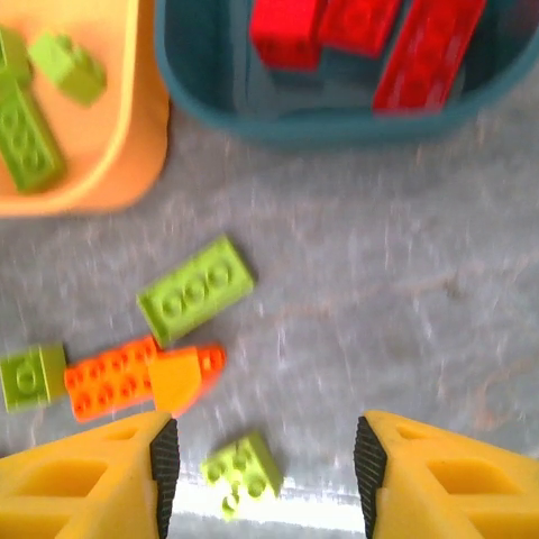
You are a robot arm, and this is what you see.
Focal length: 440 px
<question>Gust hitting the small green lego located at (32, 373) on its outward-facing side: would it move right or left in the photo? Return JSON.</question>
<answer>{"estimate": "right"}</answer>
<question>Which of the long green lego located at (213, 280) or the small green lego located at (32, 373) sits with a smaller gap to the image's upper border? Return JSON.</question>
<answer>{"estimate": "the long green lego"}</answer>
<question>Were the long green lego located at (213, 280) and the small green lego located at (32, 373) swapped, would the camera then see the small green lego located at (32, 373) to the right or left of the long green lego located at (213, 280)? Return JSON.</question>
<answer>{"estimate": "right"}</answer>
